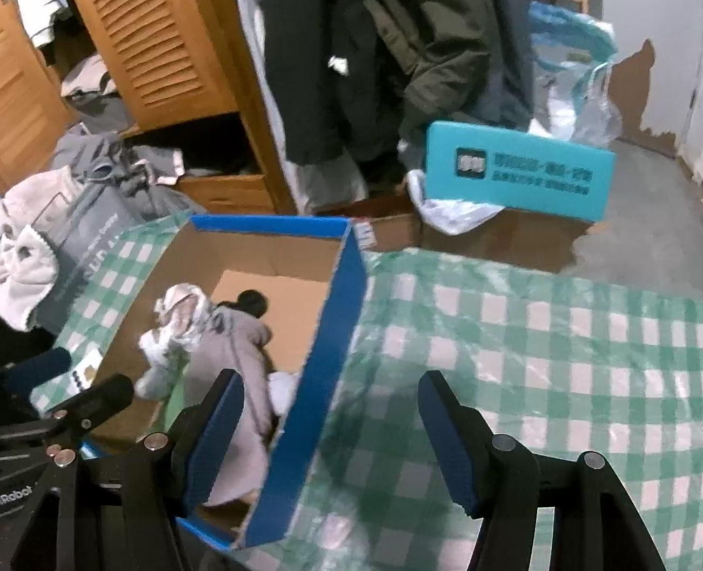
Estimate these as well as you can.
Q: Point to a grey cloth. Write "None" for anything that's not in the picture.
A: x=254, y=394
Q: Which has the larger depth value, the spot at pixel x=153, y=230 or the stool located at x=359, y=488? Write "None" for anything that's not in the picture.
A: None
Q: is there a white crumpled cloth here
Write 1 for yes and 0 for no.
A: 1
